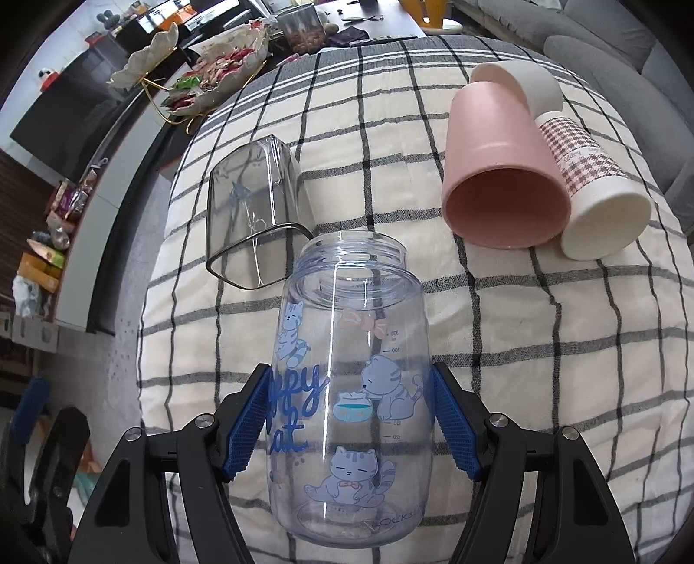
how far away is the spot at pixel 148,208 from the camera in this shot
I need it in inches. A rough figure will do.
45 in.
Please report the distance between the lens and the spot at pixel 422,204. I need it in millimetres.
171 mm.
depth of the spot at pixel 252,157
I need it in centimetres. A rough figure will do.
15 cm.
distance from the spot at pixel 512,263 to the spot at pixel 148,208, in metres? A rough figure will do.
1.68 m.
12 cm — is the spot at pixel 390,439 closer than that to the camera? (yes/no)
Yes.
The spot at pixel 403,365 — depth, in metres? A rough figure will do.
0.08 m.
